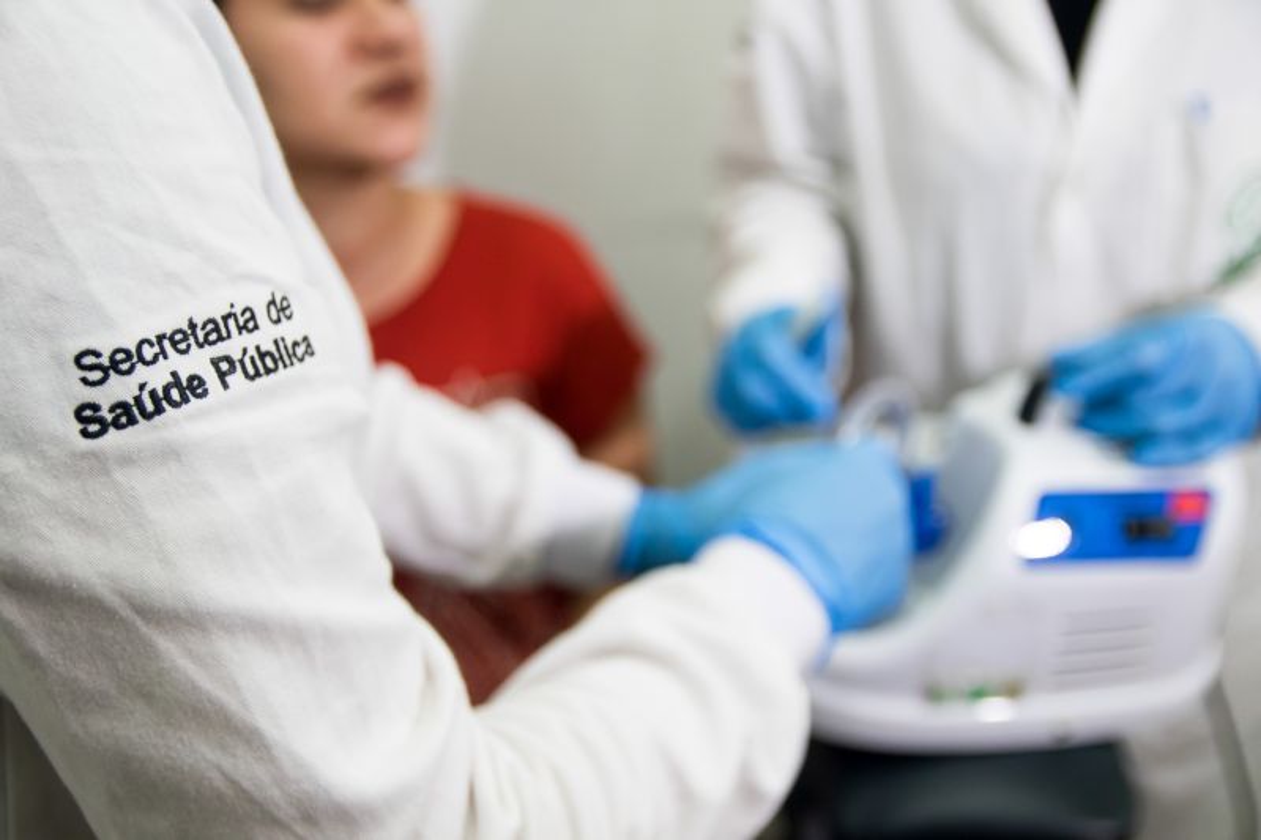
More than 63 cm wide: is that true of the white medical device at <1045, 594>? Return a boolean.
=> false
the blue latex glove at <798, 524>, width
=> 11.5 cm
